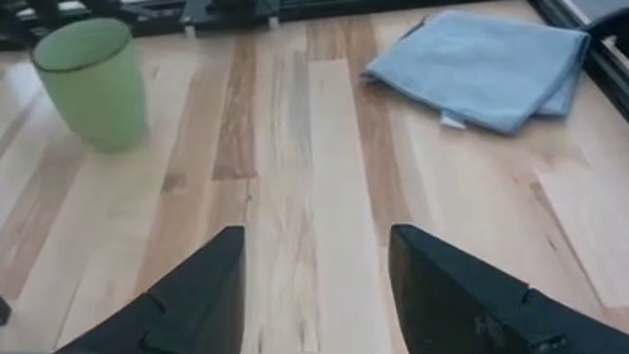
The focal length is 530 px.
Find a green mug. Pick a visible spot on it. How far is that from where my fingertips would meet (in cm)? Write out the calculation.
Where the fingertips would meet: pixel (317, 242), depth ≈ 10.9 cm
Green mug: pixel (89, 81), depth ≈ 44.8 cm
Forward = object depth − fingertip depth = 44.8 − 10.9 = 33.9 cm
Right of the fingertips ≈ -16.2 cm
Down from the fingertips ≈ -8.0 cm
Straight-line distance = √(forward² + right² + down²) = √(33.9² + (-16.2)² + (-8.0)²) = 38.4 cm
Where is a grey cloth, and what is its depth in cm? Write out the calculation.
Location: (488, 68)
Edge pixels: (380, 55), (575, 88)
Size in pixels = √((575 − 380)² + (88 − 55)²) = 198 px
Real size ≈ 18.2 cm
Distance from the camera = focal length × real size ÷ size in pixels = 530 × 18.2 ÷ 198 = 48.7 cm
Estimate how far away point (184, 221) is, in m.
0.42
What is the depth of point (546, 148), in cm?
43.0
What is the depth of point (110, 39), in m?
0.48
